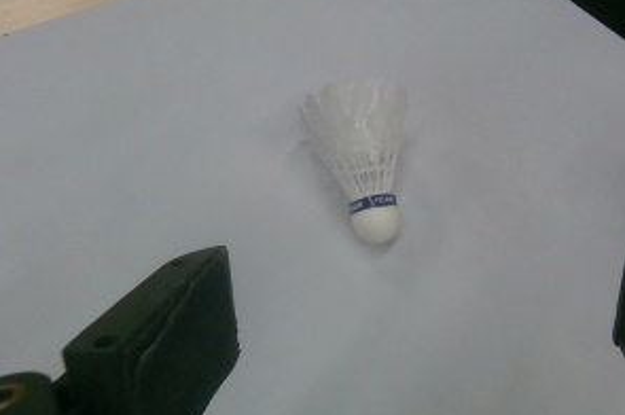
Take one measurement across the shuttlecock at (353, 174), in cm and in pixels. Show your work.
Real size ≈ 7.8 cm
Edges: (353, 81), (353, 233)
Size in pixels = 233 - 81 = 152 px
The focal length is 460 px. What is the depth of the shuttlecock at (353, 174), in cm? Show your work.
Distance = focal length × real size / size in pixels = 460 × 7.8 / 152 = 23.6 cm
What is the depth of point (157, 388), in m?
0.066
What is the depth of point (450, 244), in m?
0.268
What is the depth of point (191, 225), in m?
0.231
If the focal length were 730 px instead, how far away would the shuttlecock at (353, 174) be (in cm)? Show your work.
Distance = focal length × real size / size in pixels = 730 × 7.8 / 152 = 37.5 cm
